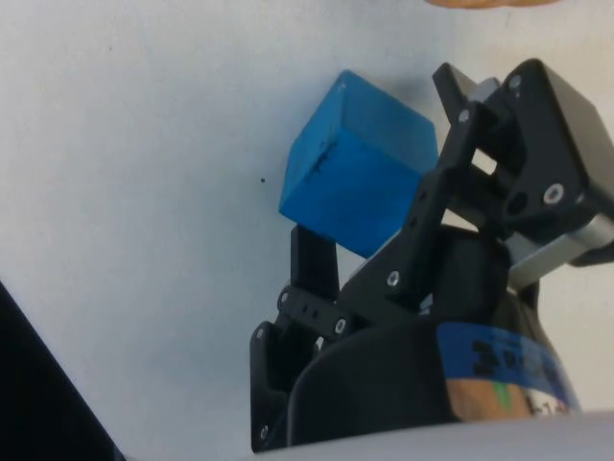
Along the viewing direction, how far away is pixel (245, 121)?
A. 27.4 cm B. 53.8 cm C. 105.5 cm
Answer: A
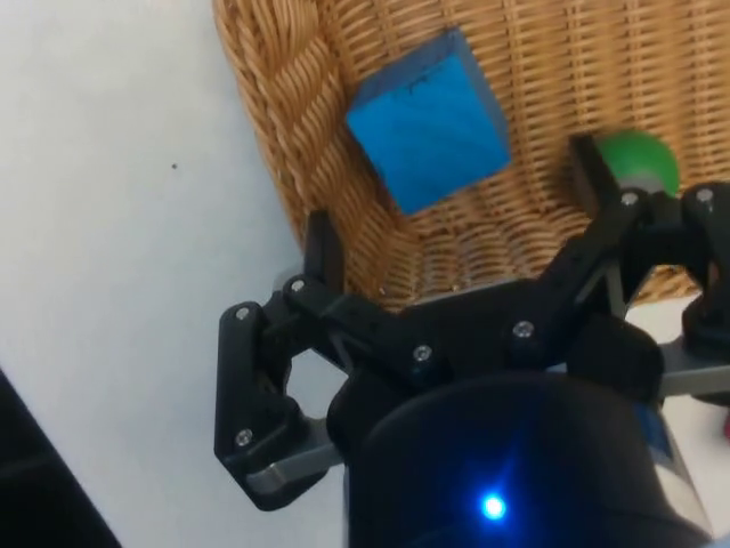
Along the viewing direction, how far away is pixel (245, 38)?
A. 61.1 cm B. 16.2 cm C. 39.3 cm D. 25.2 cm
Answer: D
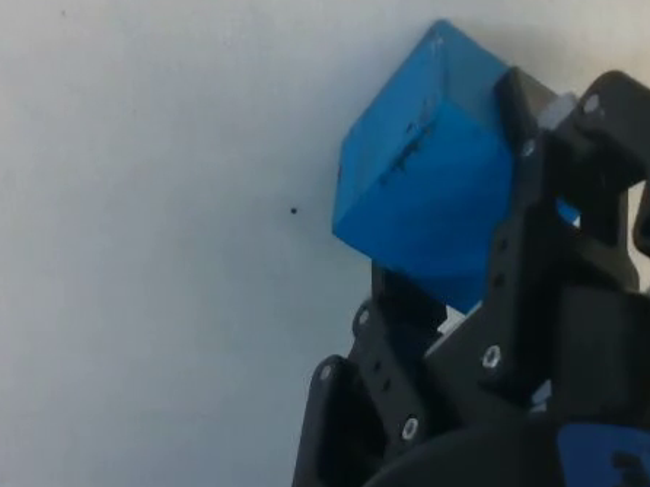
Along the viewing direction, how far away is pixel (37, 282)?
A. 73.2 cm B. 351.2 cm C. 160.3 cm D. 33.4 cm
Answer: D
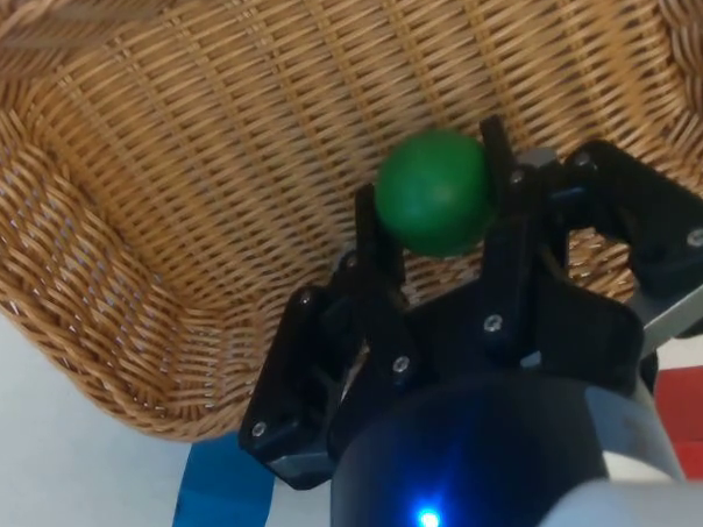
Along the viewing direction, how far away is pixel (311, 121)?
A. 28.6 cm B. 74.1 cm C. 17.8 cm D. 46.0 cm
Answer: A
